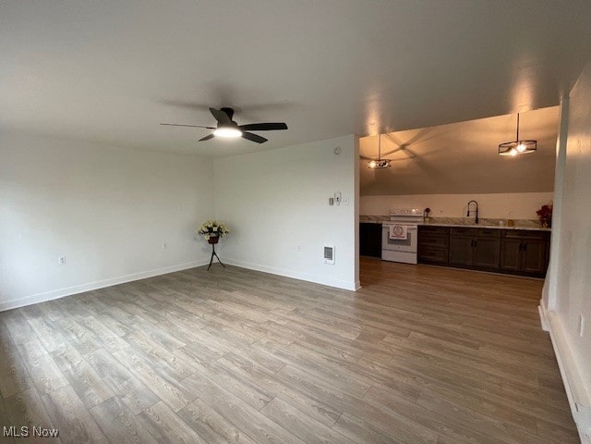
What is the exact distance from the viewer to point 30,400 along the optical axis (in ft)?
6.35

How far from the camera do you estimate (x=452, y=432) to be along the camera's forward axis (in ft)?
5.29

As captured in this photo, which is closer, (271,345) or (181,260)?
(271,345)

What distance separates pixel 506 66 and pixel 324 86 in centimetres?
138

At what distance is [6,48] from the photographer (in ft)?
5.45

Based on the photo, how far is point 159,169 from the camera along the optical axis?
5203mm

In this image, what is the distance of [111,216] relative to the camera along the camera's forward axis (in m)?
4.61

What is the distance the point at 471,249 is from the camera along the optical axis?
17.0 ft

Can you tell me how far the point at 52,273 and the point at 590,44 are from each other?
6.47 metres

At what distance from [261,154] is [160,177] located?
6.88 ft

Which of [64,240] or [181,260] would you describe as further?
[181,260]

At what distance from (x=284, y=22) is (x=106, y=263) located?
487 centimetres

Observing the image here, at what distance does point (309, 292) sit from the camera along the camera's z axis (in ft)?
13.5

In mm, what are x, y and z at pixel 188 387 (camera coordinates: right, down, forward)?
(-845, 1306, 2055)

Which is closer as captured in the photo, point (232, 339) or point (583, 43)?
point (583, 43)

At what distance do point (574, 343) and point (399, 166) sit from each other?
4.21 m

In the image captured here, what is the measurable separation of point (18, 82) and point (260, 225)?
3851mm

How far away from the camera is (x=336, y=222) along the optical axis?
4.28 meters

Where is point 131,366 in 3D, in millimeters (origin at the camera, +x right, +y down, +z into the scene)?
(-1466, 1293, 2320)

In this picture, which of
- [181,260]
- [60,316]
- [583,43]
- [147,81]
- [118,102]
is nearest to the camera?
[583,43]

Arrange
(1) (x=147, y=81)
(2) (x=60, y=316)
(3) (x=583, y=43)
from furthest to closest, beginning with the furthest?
(2) (x=60, y=316) > (1) (x=147, y=81) > (3) (x=583, y=43)

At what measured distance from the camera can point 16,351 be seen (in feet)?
8.46

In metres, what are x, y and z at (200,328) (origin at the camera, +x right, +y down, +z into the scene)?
(-1.10, 1.24, 3.01)
